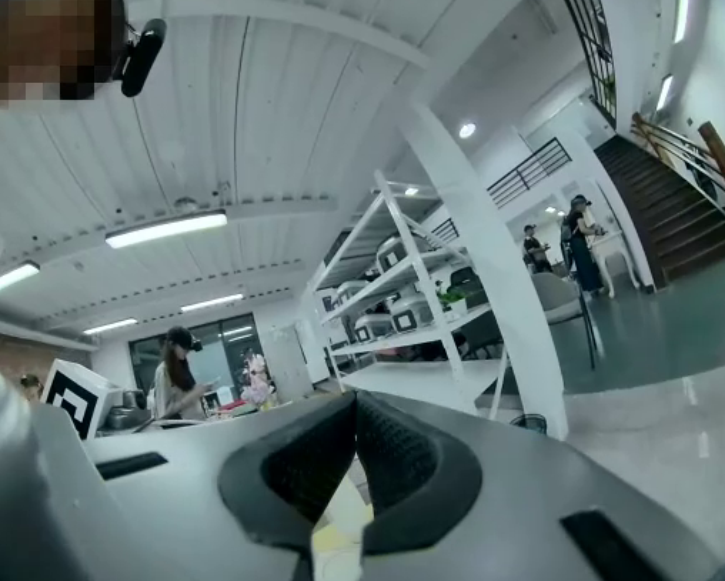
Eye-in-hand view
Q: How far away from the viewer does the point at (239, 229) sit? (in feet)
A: 8.4
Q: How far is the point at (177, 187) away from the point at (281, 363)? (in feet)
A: 14.1
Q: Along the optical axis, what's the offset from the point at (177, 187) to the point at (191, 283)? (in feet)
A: 5.9
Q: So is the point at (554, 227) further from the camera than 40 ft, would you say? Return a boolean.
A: false
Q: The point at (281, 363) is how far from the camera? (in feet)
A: 15.9
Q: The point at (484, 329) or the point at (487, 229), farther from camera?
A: point at (484, 329)
